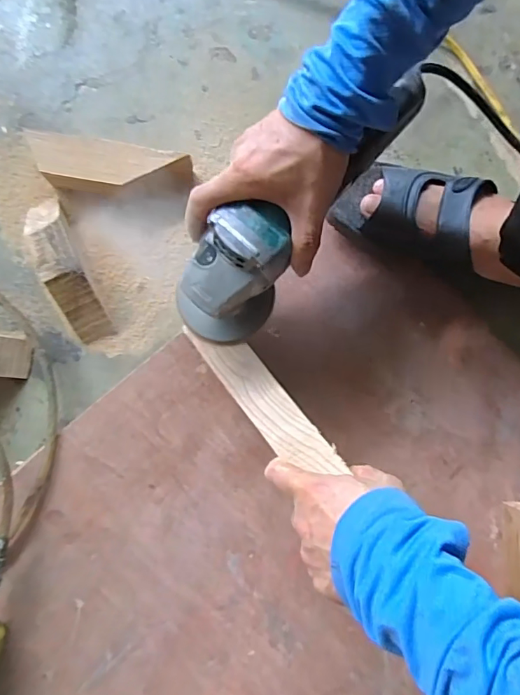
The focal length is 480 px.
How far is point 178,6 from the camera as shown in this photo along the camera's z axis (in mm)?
551

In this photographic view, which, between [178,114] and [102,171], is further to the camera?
[178,114]

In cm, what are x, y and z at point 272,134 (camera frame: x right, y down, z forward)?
(0.9, -15.9, 34.0)

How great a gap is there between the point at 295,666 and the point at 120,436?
0.872 ft

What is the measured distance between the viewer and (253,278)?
1.251ft

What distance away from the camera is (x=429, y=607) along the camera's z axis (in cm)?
26.6

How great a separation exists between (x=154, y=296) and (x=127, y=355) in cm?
6.8

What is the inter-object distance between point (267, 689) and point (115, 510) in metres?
0.211

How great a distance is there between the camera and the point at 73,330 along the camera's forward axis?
0.497 metres

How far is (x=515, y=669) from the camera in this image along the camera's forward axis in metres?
0.235

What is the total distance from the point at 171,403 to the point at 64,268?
17.1 cm

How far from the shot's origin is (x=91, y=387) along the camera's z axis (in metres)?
0.503

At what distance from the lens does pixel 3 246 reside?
510mm

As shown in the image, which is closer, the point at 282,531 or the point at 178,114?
the point at 282,531

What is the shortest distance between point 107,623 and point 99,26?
652 mm

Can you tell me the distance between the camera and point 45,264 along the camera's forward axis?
45.9 cm

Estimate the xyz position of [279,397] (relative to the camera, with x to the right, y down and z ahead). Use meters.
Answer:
(0.017, 0.041, 0.437)

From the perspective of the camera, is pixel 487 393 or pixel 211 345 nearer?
pixel 211 345

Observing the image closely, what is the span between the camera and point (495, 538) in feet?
1.618

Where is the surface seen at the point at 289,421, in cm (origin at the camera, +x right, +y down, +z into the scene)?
(2.5, 6.1, 42.8)

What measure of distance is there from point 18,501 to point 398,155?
540 millimetres
